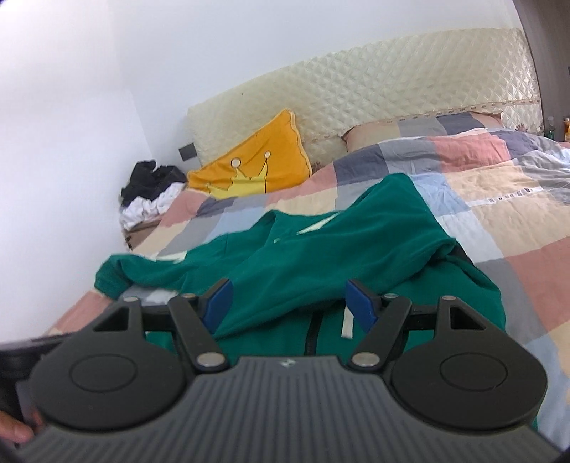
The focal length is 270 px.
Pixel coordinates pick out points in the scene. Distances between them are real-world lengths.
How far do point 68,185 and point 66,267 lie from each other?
1.397 feet

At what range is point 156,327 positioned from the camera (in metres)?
0.08

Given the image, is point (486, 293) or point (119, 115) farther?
point (119, 115)

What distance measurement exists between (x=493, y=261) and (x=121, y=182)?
1726 mm

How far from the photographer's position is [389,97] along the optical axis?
3.186 feet

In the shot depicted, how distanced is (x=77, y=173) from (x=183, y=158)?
0.69m

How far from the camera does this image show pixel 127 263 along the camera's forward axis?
58.9 centimetres

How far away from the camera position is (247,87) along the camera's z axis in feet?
3.79

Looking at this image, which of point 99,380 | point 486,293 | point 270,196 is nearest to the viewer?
point 99,380

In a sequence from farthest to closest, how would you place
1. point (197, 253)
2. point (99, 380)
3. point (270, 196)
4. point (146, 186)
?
1. point (146, 186)
2. point (270, 196)
3. point (197, 253)
4. point (99, 380)

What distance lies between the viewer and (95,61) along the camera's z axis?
1098 millimetres

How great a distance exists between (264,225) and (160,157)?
4.278 feet

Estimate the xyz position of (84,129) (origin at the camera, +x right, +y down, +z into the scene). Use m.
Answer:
(-1.180, -0.527, 1.096)

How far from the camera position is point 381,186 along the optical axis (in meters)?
0.49

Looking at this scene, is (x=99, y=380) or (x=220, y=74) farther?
(x=220, y=74)

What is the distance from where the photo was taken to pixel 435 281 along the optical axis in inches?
12.30

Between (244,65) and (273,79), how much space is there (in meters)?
0.20

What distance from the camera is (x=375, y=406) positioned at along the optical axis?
1.60 inches

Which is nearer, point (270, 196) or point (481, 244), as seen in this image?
point (481, 244)

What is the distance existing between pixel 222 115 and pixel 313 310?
1.18 meters

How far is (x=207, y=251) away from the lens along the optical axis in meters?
0.65

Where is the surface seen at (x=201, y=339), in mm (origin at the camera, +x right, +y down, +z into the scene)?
(-25, 33, 65)

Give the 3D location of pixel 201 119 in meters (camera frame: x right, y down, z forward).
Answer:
(-0.486, -0.551, 1.301)
